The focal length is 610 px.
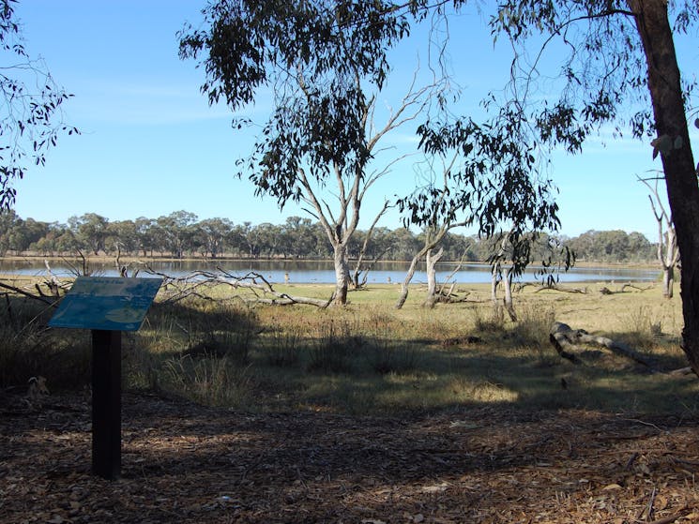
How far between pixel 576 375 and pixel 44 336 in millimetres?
6500

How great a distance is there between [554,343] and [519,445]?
613 centimetres

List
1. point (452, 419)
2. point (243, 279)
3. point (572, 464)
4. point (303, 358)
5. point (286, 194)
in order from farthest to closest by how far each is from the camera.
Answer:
point (243, 279), point (303, 358), point (286, 194), point (452, 419), point (572, 464)

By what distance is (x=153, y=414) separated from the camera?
16.6 feet

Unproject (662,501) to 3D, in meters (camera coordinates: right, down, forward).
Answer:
(1.60, 1.22, 3.13)

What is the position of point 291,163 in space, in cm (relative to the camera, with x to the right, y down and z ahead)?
(-66, -111, 693)

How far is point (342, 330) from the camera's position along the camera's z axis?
1142 centimetres

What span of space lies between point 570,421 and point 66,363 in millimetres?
4679

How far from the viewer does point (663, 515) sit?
9.76 ft

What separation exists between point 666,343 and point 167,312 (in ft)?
31.6

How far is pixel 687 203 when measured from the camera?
4.00 m

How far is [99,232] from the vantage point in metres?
79.1

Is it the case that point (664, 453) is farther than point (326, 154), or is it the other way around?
point (326, 154)

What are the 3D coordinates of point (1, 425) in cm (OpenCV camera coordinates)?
(-251, 118, 443)

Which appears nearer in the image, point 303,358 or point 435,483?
point 435,483

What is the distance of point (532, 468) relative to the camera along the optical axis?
3768 mm

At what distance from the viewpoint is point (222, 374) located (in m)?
6.52

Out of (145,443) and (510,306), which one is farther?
(510,306)

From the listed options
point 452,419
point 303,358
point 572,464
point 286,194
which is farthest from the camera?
point 303,358

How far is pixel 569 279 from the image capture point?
172ft

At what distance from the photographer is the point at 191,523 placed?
2938mm

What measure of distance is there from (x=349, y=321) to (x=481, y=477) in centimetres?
1060

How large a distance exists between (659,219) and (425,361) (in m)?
20.8
